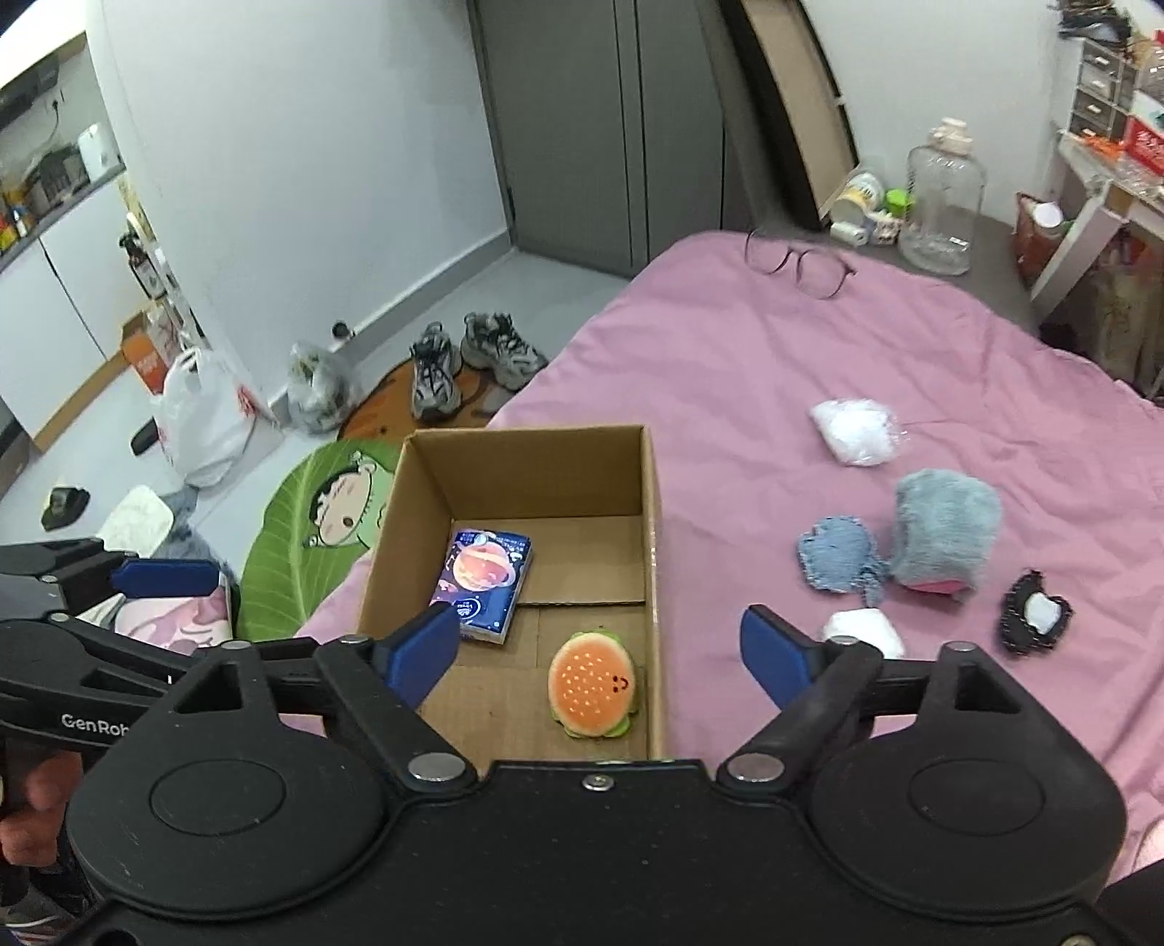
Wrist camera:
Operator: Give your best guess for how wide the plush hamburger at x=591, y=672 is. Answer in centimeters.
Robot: 4.9 cm
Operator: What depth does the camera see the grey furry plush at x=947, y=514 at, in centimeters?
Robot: 28.4 cm
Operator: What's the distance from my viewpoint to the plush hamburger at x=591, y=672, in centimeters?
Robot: 29.5 cm
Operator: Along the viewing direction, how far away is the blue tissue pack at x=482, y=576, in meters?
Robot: 0.347 m
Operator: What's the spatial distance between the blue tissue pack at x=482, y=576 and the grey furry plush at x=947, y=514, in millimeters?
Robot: 299 mm
